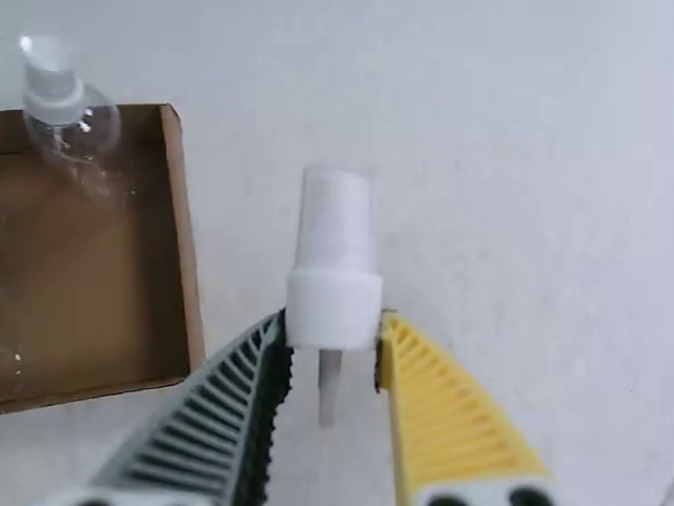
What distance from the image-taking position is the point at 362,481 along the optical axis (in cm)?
32.0

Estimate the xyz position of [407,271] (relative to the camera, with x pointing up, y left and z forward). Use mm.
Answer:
(-13, -49, 346)

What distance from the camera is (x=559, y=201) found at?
1.225 ft

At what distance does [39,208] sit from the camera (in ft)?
1.052

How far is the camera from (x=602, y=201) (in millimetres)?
380

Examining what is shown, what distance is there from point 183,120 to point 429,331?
0.714 ft

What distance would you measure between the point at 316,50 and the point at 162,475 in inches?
13.28

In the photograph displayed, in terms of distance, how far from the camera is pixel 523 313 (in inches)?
13.92

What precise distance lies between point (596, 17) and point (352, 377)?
0.347 meters

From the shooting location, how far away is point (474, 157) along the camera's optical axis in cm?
36.9

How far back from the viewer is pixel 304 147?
1.156 feet

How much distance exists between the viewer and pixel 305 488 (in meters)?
0.314

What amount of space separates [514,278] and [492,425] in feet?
0.923

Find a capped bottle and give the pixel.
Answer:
(71, 120)

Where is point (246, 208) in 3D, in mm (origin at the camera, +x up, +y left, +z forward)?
(30, 60, 340)

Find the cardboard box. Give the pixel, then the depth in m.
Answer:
[186,237], 0.298 m
